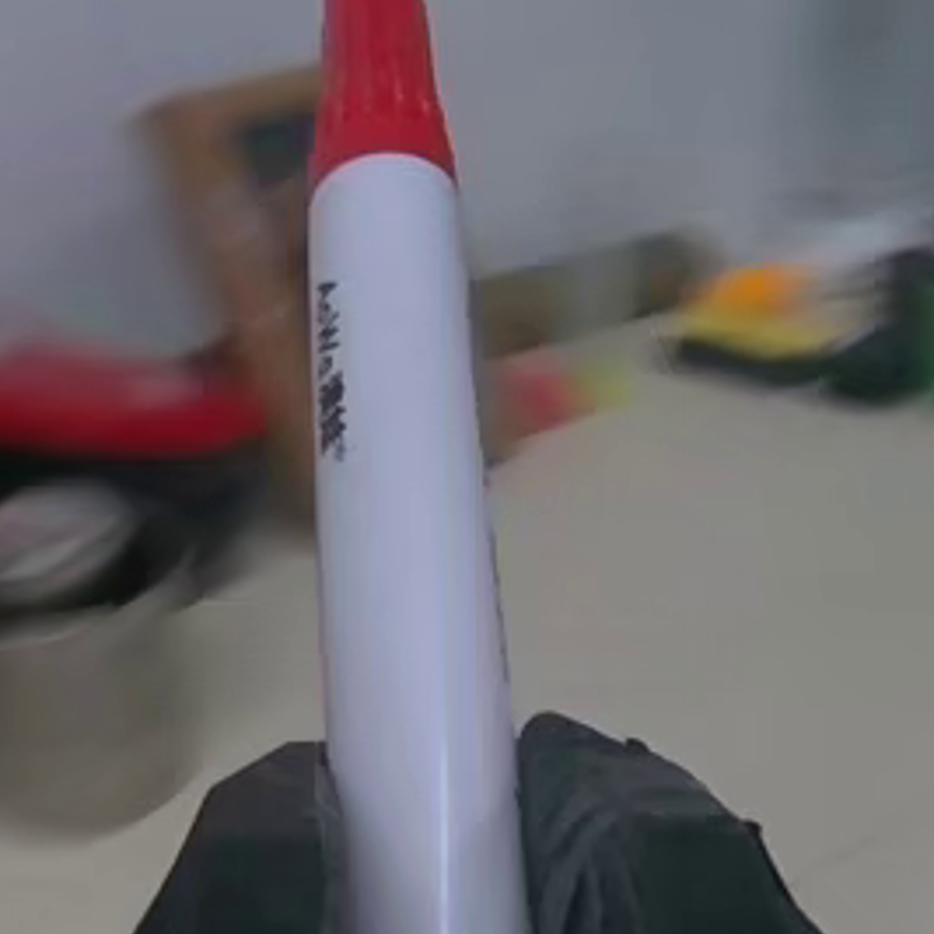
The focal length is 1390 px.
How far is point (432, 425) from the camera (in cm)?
11.0
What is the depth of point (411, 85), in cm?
13.1
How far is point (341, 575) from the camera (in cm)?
10.6
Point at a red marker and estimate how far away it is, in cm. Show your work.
Position in the image: (407, 690)
Opposite edges: (328, 697), (509, 688)
Apparent size = sqrt((509 - 328)^2 + (697 - 688)^2) = 181 px
Real size ≈ 1.3 cm
Distance from the camera = focal length * real size / apparent size = 1390 * 1.3 / 181 = 10.0 cm
